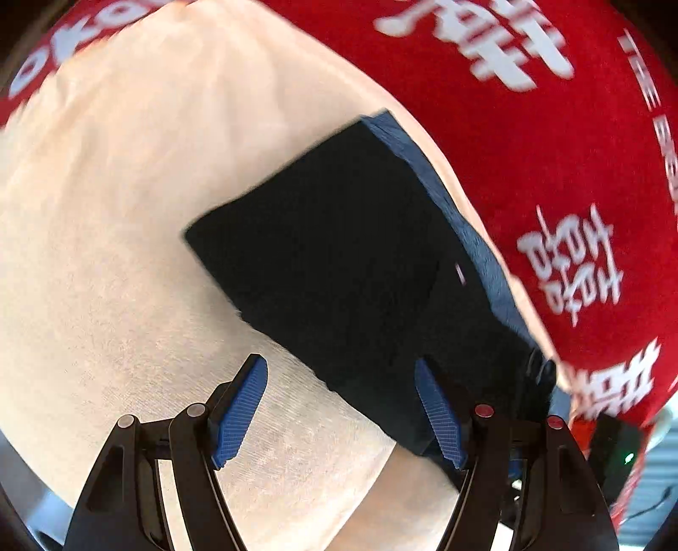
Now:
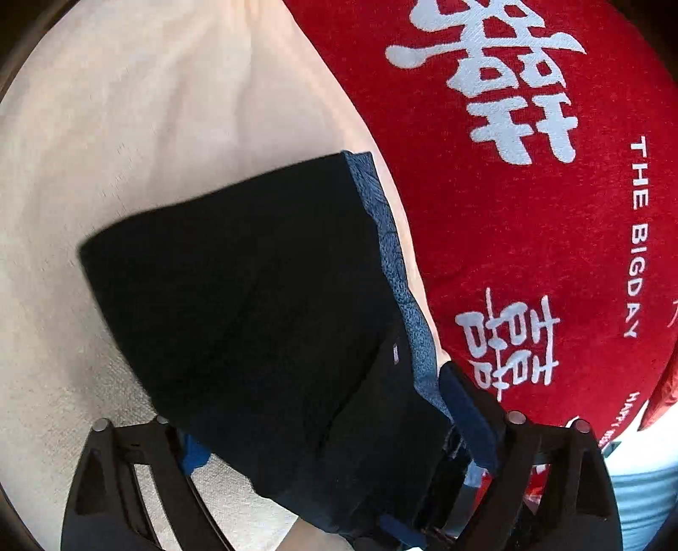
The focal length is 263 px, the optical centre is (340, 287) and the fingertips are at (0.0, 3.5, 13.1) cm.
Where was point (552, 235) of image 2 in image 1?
[579, 147]
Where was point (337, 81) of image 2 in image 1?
[346, 60]
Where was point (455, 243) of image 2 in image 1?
[495, 172]
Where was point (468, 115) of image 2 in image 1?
[464, 57]
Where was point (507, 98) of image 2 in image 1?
[490, 33]
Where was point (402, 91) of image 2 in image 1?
[401, 52]
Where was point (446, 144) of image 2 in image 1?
[455, 86]
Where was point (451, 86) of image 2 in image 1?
[439, 37]
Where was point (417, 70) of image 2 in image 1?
[406, 33]
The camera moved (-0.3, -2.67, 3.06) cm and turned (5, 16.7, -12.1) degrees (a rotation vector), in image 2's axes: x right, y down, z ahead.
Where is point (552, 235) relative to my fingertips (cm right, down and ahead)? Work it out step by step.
In image 1: (579, 147)
Lens distortion: too large to triangulate
Depth ≈ 19.9 cm
Right of the camera ≈ 21.8 cm
Down from the camera ≈ -5.3 cm
From the fingertips = (right, down, depth) − fingertips = (21.8, -5.3, 19.9) − (0.0, 3.5, 13.1) = (21.8, -8.8, 6.8) cm
Between the fingers? no
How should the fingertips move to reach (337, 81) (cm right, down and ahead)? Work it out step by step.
In image 1: (346, 60)
Lens distortion: too large to triangulate
Depth ≈ 17.1 cm
Right of the camera ≈ -0.3 cm
Down from the camera ≈ -17.5 cm
From the fingertips = (right, down, depth) − fingertips = (-0.3, -17.5, 17.1) − (0.0, 3.5, 13.1) = (-0.3, -21.0, 4.0) cm
Between the fingers? no
